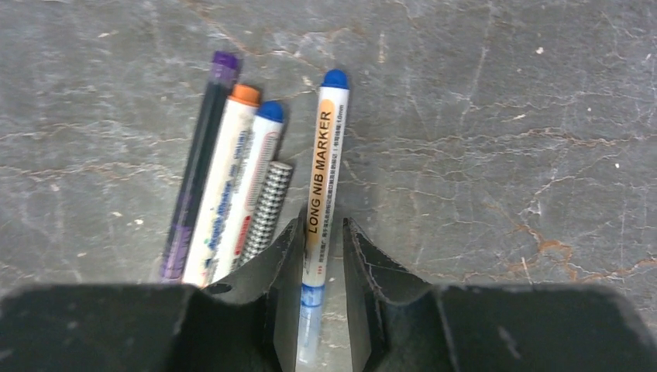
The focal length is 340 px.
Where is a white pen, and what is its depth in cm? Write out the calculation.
Location: (240, 110)
Endpoints: (206, 181), (233, 189)
Apparent span = √((233 - 206)² + (189 - 181)²) = 28 px
Real span ≈ 1.2 cm
Distance = focal length · real span / apparent span = 340 · 1.2 / 28 = 14.6 cm
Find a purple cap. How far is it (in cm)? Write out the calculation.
Location: (225, 61)
Endpoints: (222, 83), (227, 53)
Apparent span = √((227 - 222)² + (83 - 53)²) = 30 px
Real span ≈ 1.2 cm
Distance = focal length · real span / apparent span = 340 · 1.2 / 30 = 13.6 cm
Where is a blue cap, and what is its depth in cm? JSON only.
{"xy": [336, 77], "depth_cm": 13.6}
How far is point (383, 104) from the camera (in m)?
0.143
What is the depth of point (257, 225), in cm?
15.1
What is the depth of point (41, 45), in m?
0.139
